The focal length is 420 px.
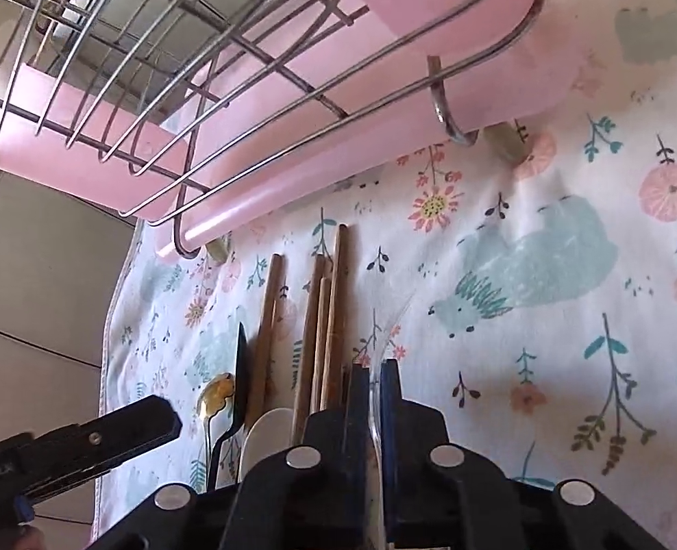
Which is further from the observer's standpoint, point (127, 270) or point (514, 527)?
point (127, 270)

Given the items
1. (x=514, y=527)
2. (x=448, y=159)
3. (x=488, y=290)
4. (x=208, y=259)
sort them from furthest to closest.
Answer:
(x=208, y=259), (x=448, y=159), (x=488, y=290), (x=514, y=527)

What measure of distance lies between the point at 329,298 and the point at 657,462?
0.454 feet

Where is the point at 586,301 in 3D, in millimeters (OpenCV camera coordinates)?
(74, 8, 110)

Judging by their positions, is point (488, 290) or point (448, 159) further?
point (448, 159)

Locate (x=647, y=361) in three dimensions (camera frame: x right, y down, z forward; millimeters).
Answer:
(85, 25, 92)

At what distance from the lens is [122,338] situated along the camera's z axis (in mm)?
327

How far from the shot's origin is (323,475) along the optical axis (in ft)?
0.261

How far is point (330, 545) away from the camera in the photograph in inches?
2.74

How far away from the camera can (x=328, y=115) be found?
0.526ft

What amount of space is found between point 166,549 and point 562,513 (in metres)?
0.068

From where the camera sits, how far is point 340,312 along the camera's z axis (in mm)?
174

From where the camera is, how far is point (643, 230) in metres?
0.103

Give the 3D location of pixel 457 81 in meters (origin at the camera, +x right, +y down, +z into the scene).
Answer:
(0.039, -0.065, 0.126)

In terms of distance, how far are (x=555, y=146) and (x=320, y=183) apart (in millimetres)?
97

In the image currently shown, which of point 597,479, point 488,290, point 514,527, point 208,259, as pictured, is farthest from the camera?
point 208,259

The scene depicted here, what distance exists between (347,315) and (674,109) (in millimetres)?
150

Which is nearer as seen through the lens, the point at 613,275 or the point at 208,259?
the point at 613,275

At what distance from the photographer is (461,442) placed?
12.4 centimetres

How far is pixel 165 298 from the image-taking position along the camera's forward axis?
11.86 inches

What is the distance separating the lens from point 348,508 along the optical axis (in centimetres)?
7.3

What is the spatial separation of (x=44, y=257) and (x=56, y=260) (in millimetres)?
32

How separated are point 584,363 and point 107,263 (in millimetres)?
1005
